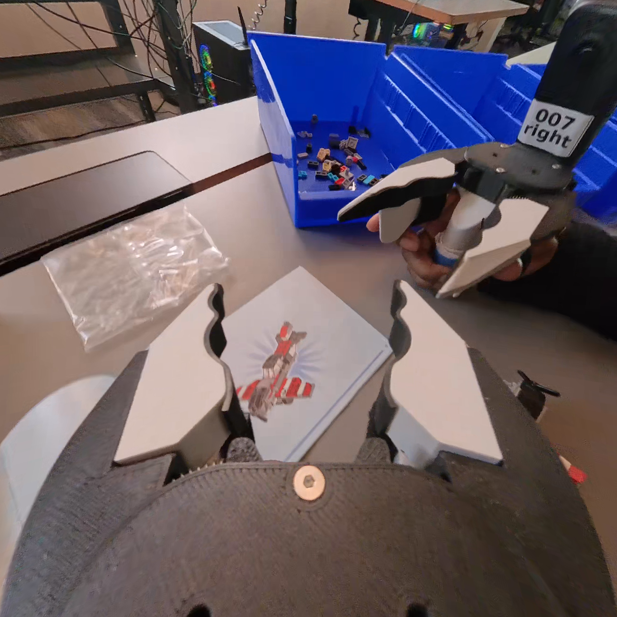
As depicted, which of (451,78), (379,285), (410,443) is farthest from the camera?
(451,78)

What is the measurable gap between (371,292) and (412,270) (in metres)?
0.05

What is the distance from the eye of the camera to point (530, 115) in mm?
186

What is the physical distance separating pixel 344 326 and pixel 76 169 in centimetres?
37.4

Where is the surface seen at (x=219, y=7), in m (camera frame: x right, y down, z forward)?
(-0.692, -2.356, 2.024)

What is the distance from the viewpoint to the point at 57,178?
30.5 centimetres

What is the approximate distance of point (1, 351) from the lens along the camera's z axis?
0.20 meters

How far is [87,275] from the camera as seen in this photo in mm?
239

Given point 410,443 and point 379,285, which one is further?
point 379,285

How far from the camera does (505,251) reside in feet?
0.47

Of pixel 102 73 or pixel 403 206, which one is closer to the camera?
pixel 403 206

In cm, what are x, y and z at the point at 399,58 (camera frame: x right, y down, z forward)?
(13.1, -35.9, 37.2)

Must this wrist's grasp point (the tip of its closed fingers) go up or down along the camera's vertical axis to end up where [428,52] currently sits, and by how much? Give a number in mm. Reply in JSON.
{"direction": "up", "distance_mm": 387}

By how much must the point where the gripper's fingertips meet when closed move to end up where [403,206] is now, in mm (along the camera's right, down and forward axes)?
(74, -64, 51)

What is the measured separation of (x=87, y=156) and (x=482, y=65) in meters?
0.62

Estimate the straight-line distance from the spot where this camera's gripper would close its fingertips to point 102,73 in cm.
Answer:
194.1

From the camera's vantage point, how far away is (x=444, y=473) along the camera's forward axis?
56mm

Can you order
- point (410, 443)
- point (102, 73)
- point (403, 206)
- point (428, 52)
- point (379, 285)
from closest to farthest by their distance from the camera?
point (410, 443) → point (403, 206) → point (379, 285) → point (428, 52) → point (102, 73)

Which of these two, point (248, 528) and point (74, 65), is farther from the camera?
point (74, 65)

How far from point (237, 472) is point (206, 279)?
22.9 centimetres

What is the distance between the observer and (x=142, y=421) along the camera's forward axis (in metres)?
0.07

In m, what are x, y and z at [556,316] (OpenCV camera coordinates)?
(0.276, 0.009, 0.288)

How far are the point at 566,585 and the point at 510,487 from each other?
0.01m

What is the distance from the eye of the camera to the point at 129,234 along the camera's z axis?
0.878ft

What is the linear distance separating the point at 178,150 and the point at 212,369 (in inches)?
15.85

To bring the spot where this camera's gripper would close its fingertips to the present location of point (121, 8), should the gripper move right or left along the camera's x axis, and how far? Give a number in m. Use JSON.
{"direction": "left", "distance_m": 1.051}

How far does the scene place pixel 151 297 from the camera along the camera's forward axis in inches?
9.28
